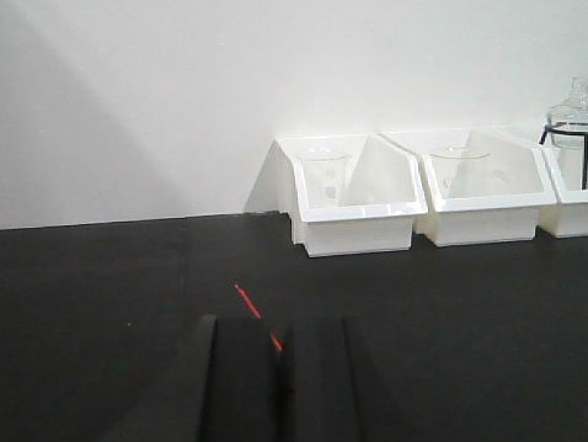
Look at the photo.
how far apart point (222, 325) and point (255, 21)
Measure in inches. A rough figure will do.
31 in

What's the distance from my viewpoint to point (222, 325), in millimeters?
113 mm

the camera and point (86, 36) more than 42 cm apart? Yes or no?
yes

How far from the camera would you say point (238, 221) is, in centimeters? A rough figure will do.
88 cm

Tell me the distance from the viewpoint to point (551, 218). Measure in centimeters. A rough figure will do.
78 cm

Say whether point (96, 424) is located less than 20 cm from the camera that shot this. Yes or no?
no

